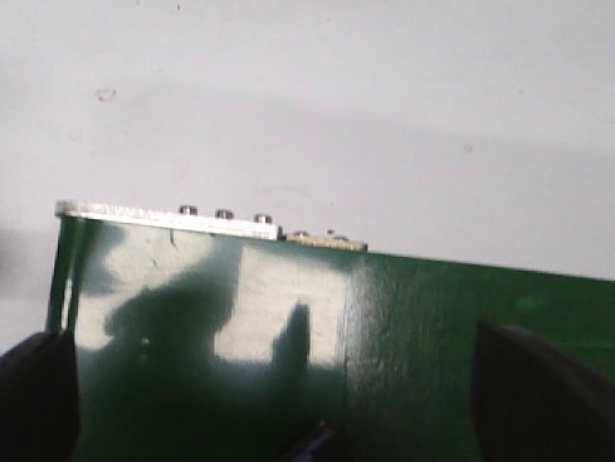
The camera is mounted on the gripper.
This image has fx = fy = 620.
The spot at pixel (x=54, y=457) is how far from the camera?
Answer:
Around 9.7 cm.
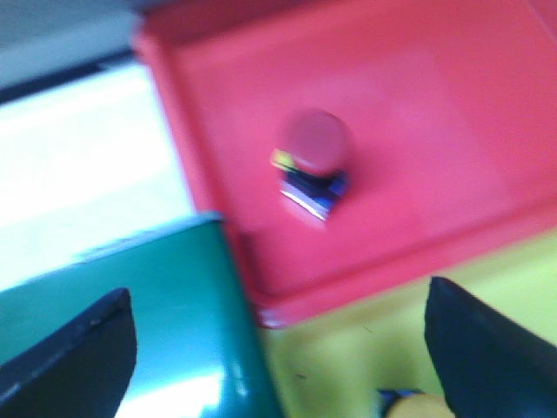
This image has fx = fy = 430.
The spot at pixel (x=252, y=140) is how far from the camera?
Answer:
Around 32.6 cm.
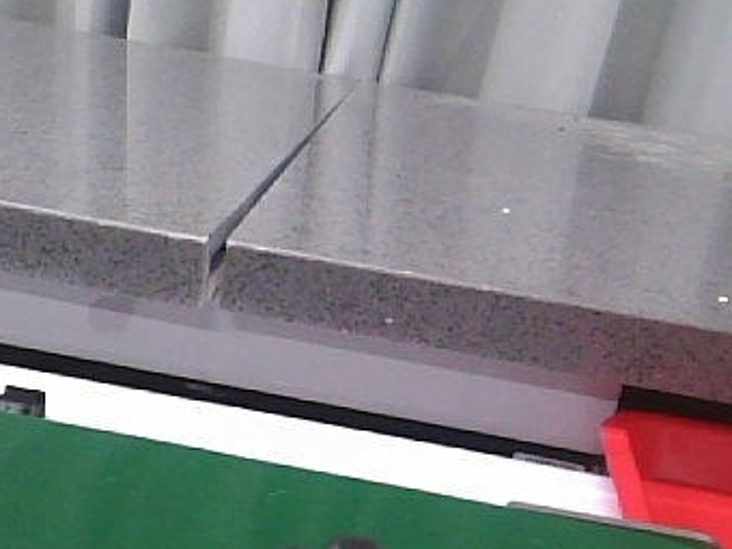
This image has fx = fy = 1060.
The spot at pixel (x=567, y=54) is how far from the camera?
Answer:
Around 115.8 cm.
